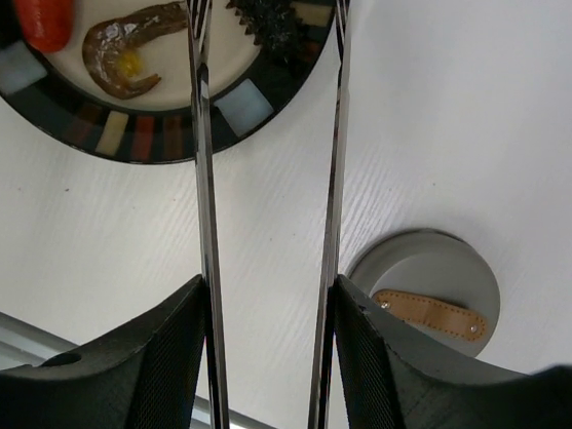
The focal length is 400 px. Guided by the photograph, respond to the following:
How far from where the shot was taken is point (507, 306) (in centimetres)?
30.1

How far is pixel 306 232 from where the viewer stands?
0.925 feet

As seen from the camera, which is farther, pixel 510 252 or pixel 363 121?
pixel 510 252

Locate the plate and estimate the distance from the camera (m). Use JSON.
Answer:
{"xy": [125, 133], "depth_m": 0.244}

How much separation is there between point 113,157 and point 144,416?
19.9 centimetres

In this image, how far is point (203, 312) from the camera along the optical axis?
5.02 inches

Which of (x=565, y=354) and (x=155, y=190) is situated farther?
(x=565, y=354)

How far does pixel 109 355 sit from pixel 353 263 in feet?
0.75

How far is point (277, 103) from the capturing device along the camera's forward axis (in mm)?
239

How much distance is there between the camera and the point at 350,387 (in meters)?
0.11

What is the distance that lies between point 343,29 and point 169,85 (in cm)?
11.4

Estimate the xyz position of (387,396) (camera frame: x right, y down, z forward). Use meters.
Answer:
(0.019, 0.034, 0.074)

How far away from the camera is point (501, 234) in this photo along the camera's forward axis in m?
0.29

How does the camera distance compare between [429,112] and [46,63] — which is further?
[429,112]

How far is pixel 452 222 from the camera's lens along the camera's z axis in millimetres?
285

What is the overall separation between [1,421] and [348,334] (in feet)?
0.28

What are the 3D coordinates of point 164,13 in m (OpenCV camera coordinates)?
(-0.072, -0.119, 0.239)

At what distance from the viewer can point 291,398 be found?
0.31m
